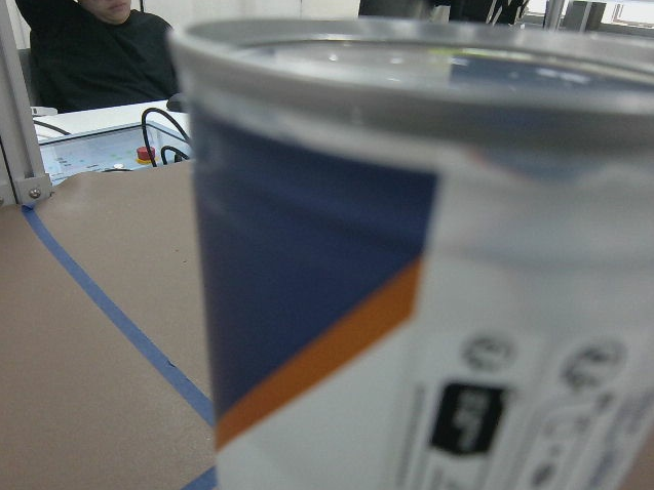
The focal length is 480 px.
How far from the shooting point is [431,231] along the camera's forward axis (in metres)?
0.099

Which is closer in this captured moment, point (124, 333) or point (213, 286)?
point (213, 286)

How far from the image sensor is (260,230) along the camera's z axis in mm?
110

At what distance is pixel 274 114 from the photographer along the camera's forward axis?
0.119 metres

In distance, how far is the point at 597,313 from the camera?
0.366 ft

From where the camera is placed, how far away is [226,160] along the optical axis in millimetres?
123

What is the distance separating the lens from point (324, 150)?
0.349ft

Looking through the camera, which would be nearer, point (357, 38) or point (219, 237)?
point (219, 237)

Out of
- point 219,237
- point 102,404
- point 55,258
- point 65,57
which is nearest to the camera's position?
point 219,237

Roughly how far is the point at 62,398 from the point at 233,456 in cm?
18.7

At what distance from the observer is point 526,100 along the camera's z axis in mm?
111

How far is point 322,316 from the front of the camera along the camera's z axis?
0.335ft

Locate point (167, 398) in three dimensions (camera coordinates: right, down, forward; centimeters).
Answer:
(-9.2, 8.9, 27.6)

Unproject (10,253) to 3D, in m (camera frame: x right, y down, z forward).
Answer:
(-0.263, 0.007, 0.396)

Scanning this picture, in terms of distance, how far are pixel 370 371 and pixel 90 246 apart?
38.1 cm

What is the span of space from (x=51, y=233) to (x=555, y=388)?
438 mm

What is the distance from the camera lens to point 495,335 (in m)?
0.100

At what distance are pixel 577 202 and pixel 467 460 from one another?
0.062 metres

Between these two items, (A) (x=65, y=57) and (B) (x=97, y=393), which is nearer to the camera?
(B) (x=97, y=393)

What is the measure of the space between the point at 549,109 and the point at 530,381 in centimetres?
6.3

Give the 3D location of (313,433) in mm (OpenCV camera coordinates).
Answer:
(-3, 43, 109)

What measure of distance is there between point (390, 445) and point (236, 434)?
4.9 centimetres

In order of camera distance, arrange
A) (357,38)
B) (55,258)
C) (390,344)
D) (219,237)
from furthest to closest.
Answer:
(55,258)
(357,38)
(219,237)
(390,344)
